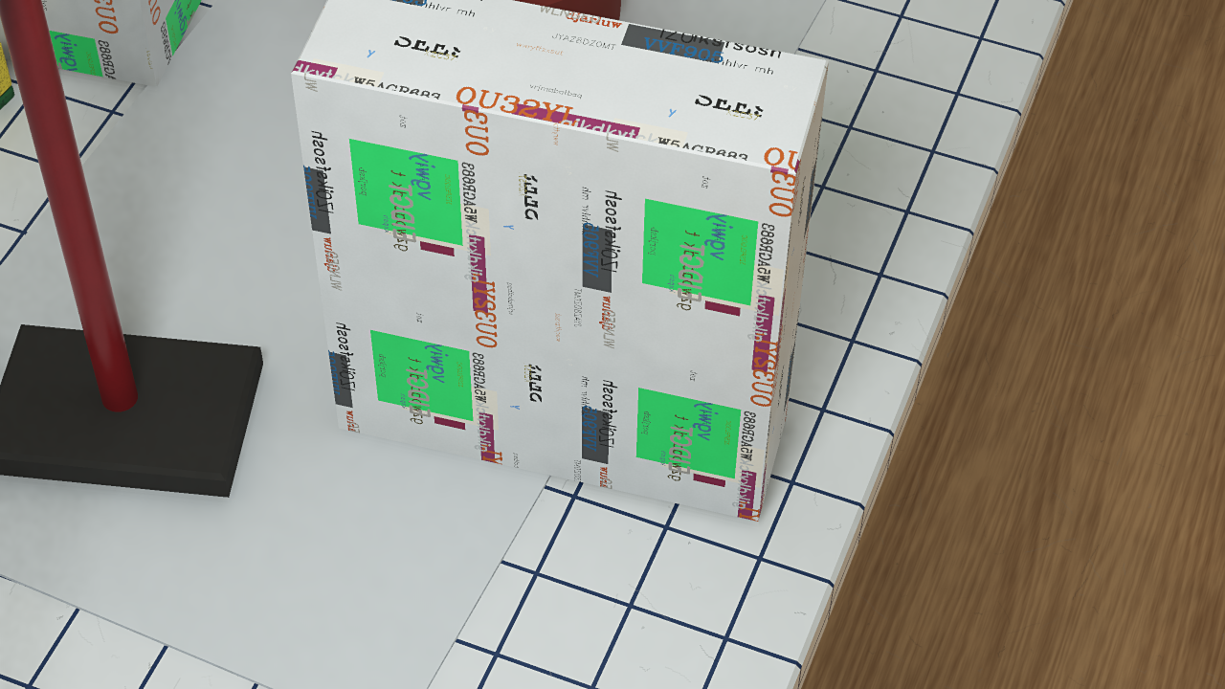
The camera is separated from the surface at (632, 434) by 34.6 inches.
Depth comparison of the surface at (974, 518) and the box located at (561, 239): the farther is the surface at (974, 518).
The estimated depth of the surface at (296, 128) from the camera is 40.6 inches.
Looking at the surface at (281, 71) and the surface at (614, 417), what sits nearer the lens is the surface at (614, 417).
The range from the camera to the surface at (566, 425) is 34.9 inches.
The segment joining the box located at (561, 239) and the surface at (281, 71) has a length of 11.6 inches.
